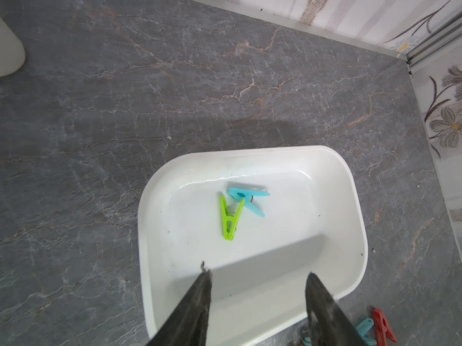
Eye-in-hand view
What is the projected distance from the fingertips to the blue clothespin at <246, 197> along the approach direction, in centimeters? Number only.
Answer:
13.8
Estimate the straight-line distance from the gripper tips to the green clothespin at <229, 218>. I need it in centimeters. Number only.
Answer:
13.4
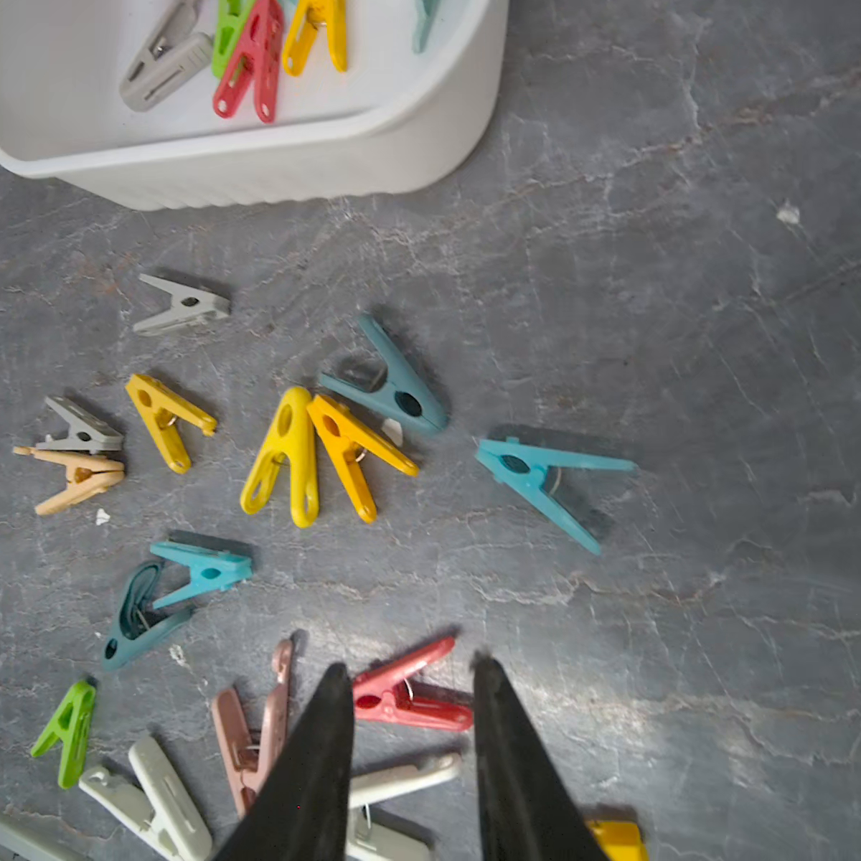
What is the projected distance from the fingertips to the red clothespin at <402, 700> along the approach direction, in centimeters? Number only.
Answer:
6.7
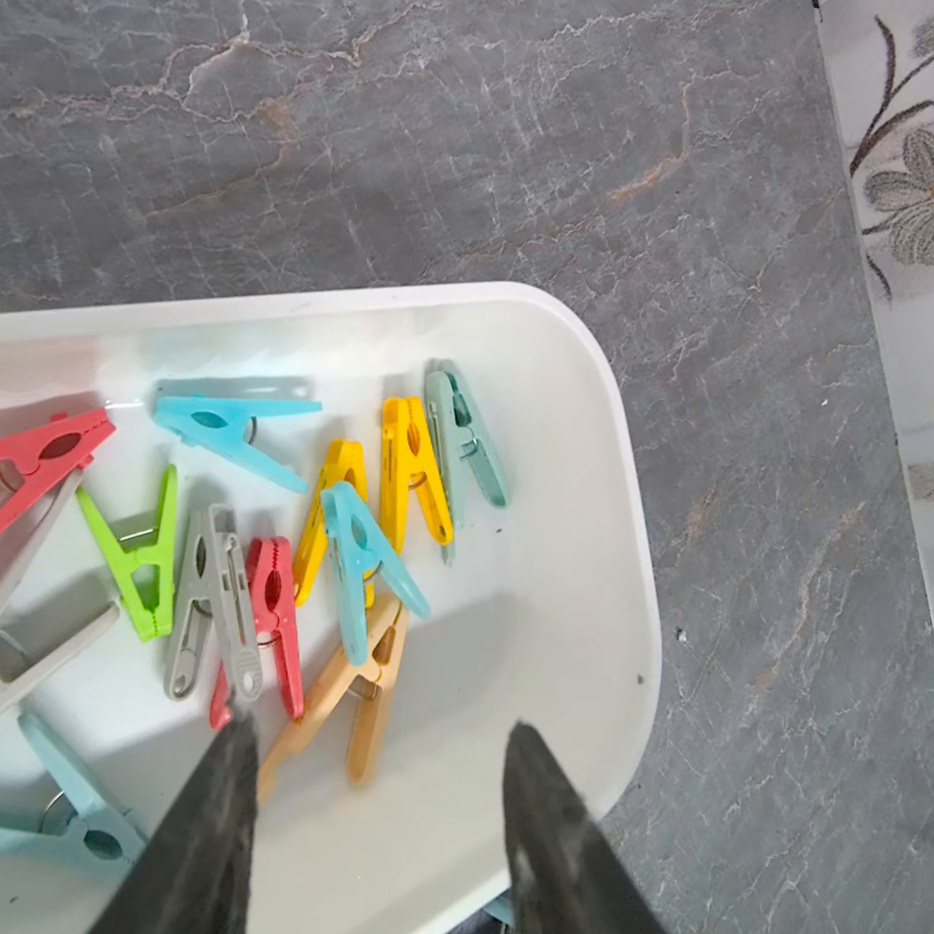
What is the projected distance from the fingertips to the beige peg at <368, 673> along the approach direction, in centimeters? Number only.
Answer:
9.1
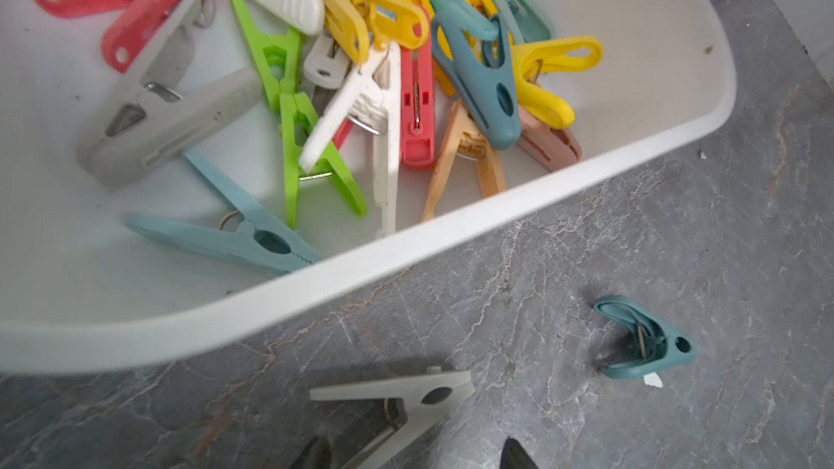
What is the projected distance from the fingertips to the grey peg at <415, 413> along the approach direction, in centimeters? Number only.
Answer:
1.3
